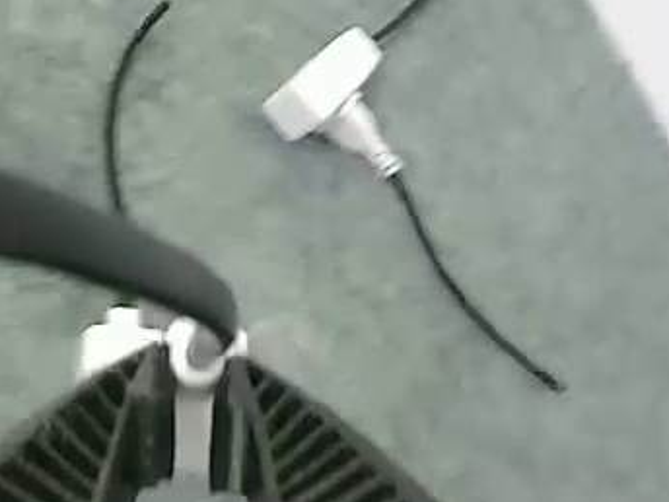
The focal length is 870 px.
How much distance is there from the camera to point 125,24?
0.337m

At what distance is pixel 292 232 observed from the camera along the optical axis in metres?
0.352

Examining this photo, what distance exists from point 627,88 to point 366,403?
0.772ft

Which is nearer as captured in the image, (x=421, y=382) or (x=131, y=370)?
(x=131, y=370)

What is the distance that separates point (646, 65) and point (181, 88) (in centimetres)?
26.1

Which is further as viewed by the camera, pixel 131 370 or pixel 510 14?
pixel 510 14

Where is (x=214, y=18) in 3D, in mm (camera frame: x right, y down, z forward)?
(-49, -96, 357)

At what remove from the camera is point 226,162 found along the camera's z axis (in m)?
0.345

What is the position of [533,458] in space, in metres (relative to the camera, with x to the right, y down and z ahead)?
(0.084, 0.088, 0.385)

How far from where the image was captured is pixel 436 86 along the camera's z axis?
16.06 inches

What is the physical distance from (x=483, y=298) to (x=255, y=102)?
13.2cm

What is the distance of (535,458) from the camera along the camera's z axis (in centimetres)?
38.6

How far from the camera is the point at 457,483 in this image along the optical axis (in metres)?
0.363

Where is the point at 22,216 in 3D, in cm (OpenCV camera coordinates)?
(-2.3, -0.2, 6.3)

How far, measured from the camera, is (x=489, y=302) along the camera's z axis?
39.3 centimetres

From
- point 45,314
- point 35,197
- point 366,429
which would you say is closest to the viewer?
point 35,197

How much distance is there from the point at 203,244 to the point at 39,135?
0.237 ft

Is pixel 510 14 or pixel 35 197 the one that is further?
pixel 510 14

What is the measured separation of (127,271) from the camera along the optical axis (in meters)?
0.078

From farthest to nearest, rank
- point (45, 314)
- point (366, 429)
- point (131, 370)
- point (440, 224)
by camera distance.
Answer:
point (440, 224) > point (366, 429) > point (45, 314) > point (131, 370)

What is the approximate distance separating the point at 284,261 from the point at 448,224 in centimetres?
8.4

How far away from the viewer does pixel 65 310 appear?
0.986 ft

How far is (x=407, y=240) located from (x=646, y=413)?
14.5 centimetres
